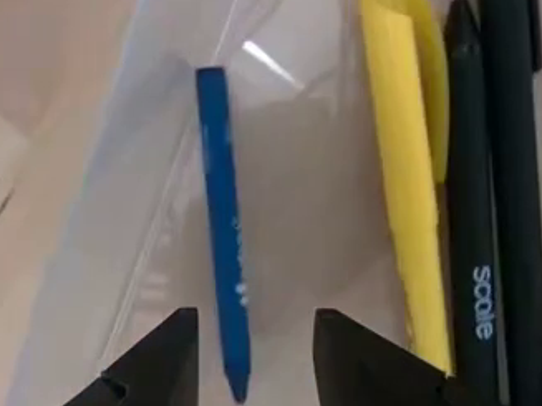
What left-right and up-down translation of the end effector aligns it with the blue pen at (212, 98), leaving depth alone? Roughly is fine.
Left by 10 mm; up by 40 mm.
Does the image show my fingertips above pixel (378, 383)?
Yes.
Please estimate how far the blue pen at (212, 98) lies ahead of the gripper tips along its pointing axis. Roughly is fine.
Approximately 44 mm.
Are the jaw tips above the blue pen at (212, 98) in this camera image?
No.
